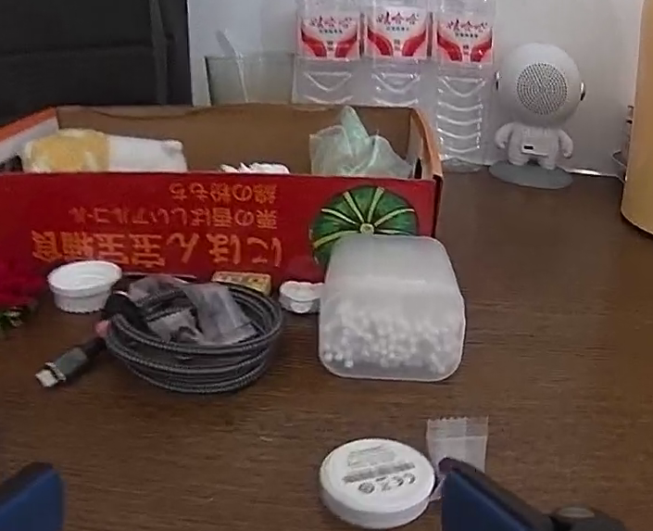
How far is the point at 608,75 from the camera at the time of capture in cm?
64.5

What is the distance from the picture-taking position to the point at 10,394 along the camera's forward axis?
288 mm

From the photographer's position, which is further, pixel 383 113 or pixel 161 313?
pixel 383 113

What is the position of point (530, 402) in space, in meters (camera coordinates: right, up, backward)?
(0.092, -0.060, -0.294)

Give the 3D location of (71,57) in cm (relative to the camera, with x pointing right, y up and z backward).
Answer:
(-22.6, 19.1, -57.6)

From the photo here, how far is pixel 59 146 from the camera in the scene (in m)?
0.475

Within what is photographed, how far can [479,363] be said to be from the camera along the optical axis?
0.326m

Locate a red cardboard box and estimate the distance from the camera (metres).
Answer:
(162, 227), 0.381 metres

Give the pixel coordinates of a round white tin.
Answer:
(375, 482)

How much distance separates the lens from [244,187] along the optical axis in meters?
0.367

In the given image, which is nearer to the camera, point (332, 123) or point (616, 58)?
point (332, 123)

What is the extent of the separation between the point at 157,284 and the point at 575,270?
0.265 m

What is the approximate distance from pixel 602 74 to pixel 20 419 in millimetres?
615

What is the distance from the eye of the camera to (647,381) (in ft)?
1.020

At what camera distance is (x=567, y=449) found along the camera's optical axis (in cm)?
26.3

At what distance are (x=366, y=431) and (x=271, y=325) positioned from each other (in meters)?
0.081

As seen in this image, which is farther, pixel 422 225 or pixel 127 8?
pixel 127 8

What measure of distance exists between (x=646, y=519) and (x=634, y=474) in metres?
0.027

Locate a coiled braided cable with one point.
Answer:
[194, 334]

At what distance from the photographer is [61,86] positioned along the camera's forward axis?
0.587 meters
